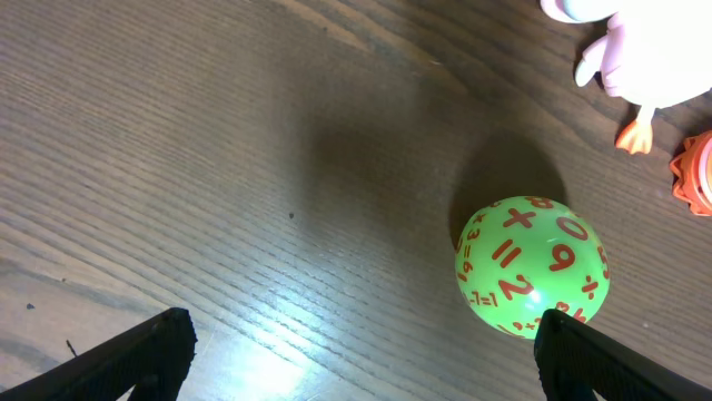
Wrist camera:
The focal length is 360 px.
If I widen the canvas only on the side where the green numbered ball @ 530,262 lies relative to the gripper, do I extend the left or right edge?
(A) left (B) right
B

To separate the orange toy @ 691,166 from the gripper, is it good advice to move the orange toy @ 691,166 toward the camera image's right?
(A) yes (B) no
A

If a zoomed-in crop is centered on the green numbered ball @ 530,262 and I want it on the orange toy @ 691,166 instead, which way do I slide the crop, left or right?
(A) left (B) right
B

